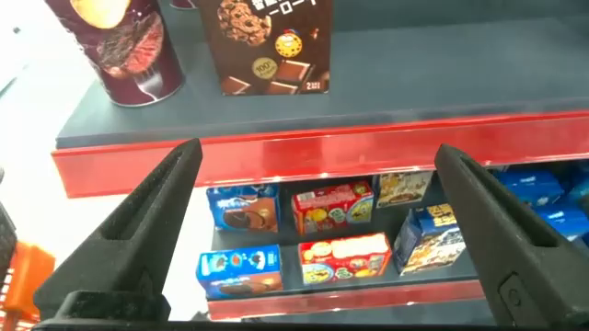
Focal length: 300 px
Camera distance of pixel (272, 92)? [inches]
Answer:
approx. 10.9 in
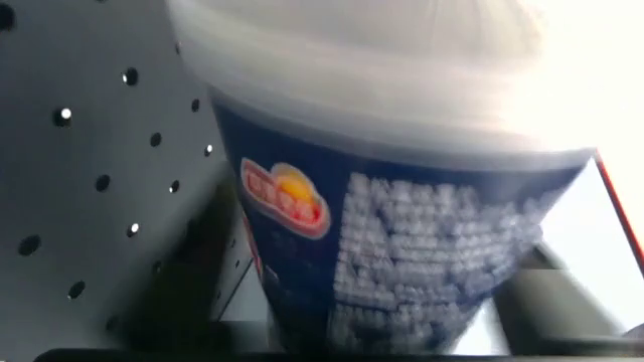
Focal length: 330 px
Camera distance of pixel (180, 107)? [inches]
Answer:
approx. 4.8 in
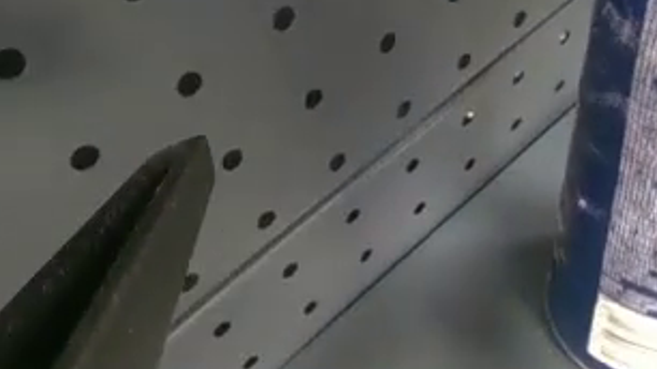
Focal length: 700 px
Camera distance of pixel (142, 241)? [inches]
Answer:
approx. 4.0 in
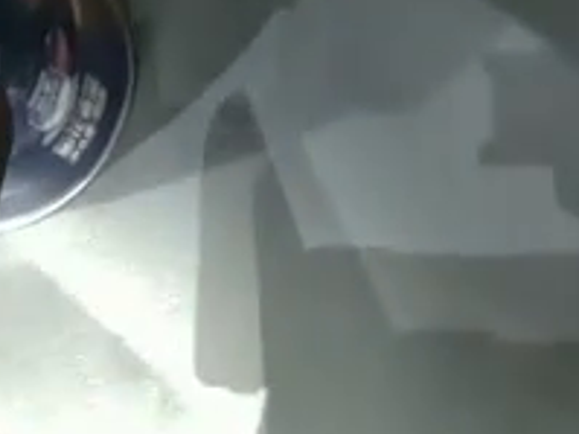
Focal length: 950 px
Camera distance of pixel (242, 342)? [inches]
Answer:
approx. 8.4 in
